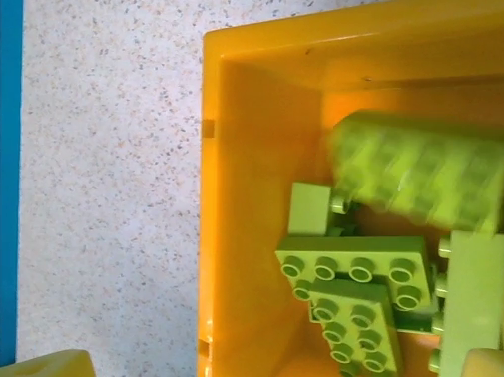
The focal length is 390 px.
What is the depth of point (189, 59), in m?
0.254
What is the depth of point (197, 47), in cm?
24.9
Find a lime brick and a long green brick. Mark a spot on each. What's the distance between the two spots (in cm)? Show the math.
Lime brick: at (352, 311), depth ≈ 16.2 cm
Long green brick: at (392, 261), depth ≈ 15.1 cm
Difference across the image ≈ 2.5 cm
Depth difference = 16.2 - 15.1 = 1.1 cm
Total distance = √(difference across the image² + depth difference²) = √(2.5² + 1.1²) = 2.7 cm
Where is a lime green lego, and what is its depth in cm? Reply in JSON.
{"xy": [441, 175], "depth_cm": 13.2}
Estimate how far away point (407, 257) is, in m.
0.148
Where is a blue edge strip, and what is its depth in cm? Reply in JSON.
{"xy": [8, 119], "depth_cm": 42.0}
